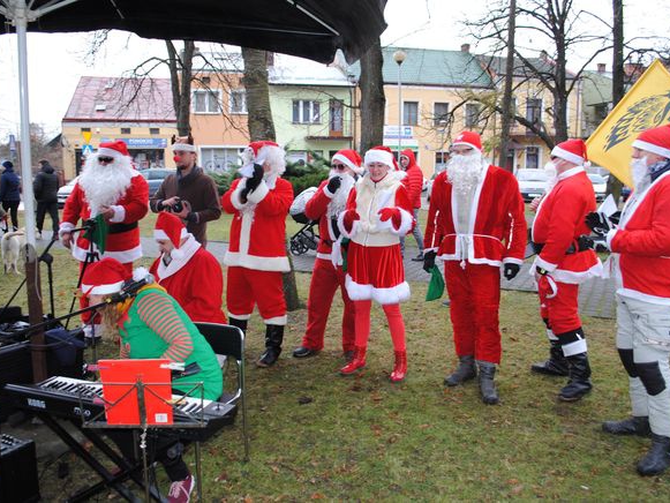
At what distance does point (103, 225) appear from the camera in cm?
479

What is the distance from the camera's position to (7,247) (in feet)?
30.1

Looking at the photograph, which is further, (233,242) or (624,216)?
(233,242)

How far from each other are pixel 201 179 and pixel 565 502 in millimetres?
3803

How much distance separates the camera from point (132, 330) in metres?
2.95

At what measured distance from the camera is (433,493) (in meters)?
3.05

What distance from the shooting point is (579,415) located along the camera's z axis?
3.95 meters

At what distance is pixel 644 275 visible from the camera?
10.6 ft

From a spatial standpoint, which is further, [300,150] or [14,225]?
[300,150]

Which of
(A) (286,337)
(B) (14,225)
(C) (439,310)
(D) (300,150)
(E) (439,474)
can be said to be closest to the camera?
(E) (439,474)

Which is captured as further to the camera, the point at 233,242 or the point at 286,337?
the point at 286,337

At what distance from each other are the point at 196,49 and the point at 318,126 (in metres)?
19.6

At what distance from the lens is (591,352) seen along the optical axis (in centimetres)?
529

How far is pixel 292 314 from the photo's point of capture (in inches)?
261

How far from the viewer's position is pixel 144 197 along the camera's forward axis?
4.94 metres

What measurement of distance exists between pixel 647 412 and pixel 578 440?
47 centimetres

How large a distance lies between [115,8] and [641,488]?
5137 mm

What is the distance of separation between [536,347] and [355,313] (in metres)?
1.95

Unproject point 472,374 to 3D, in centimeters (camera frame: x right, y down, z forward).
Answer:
(112, 100, 459)

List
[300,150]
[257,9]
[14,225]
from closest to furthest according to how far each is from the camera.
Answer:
[257,9], [14,225], [300,150]

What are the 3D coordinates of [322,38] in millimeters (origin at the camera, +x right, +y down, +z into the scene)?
(-112, -1879, 4993)

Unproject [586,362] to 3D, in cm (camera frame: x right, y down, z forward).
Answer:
(188, 83, 422)

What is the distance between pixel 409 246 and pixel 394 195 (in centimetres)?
830
